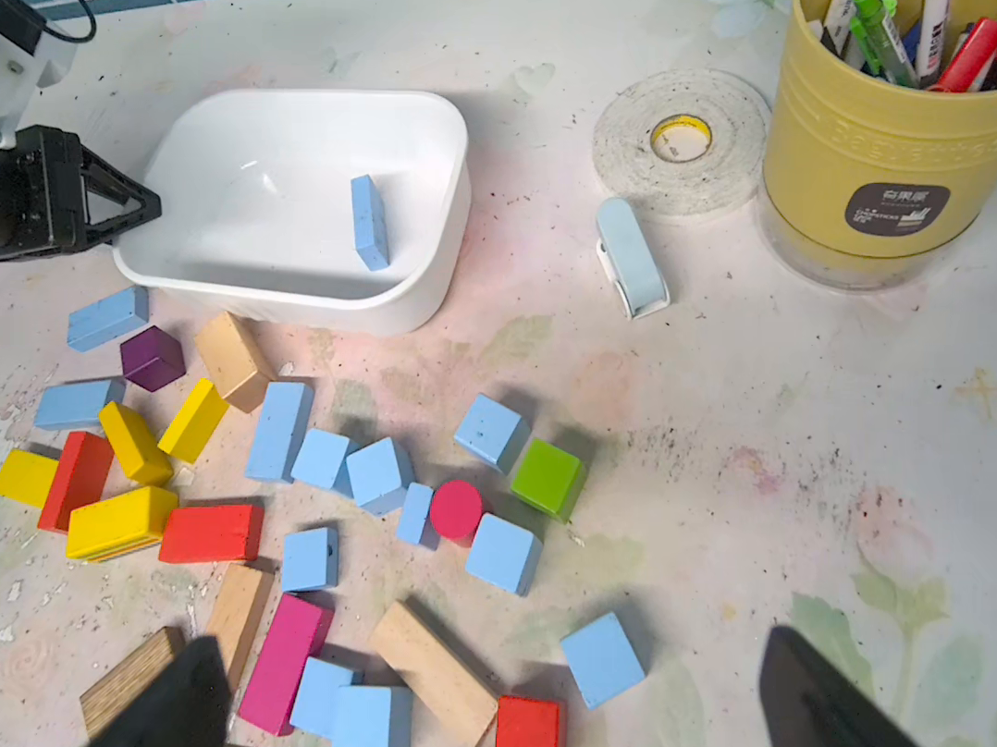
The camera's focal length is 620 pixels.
If this image had been mistakenly mirrored left-to-right, on which side of the yellow cup would the blue block near 601,655 appear, right or left?
Right
Would moving the blue block near 601,655 a bit to the right, as the camera sees it, bring it sideways closer to the yellow cup?
Yes
